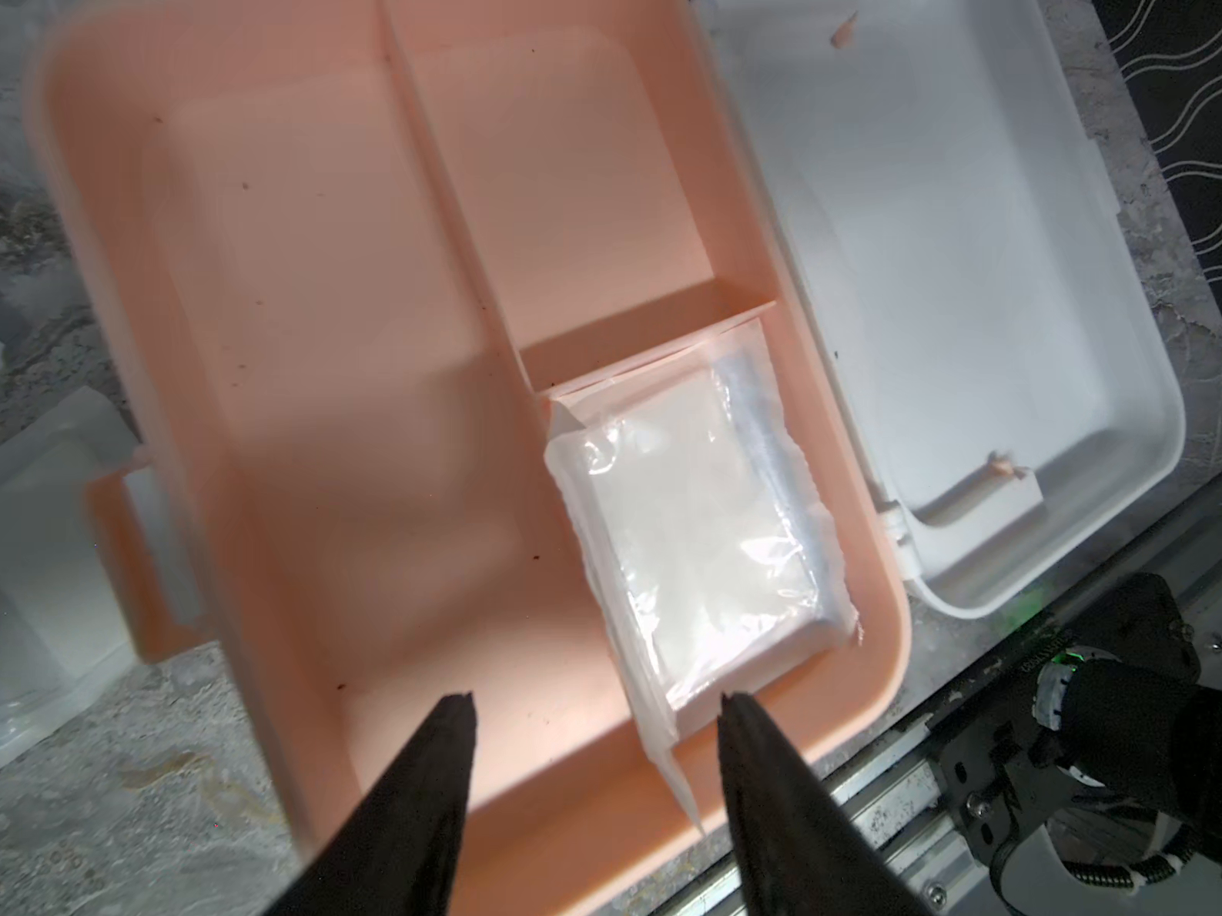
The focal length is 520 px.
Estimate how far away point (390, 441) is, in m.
0.140
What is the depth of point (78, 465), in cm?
21.1
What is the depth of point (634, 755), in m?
0.144
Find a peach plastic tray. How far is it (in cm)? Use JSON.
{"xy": [404, 209], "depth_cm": 14.3}
